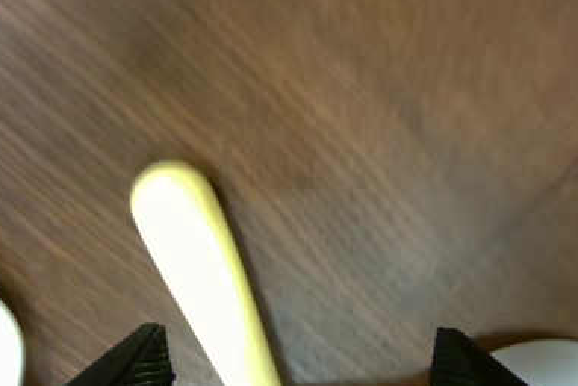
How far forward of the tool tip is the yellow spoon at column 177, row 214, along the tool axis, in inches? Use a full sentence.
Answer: In the gripper's forward direction, the gap from the tips to the yellow spoon at column 177, row 214 measures 1.6 inches.
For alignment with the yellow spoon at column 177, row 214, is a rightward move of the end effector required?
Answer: no
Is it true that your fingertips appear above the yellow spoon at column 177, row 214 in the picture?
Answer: No.
